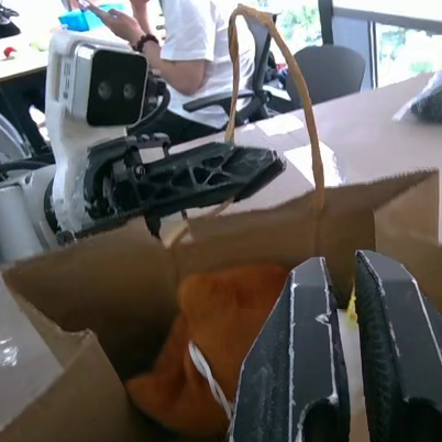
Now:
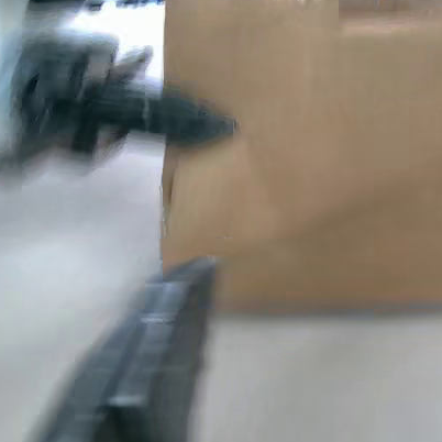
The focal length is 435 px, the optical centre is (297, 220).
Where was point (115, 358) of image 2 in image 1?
on the gripper
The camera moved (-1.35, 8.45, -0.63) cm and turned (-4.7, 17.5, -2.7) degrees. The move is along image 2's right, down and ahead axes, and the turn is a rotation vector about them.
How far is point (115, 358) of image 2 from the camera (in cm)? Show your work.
Same point in image 1: it moves with the camera, so can't triangulate
Depth by eye ≈ 6.2 cm
